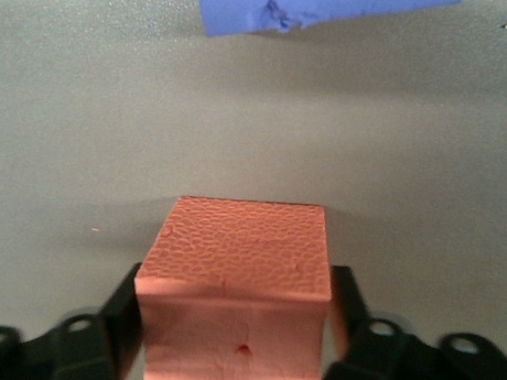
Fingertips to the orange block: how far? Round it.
4 cm, roughly.

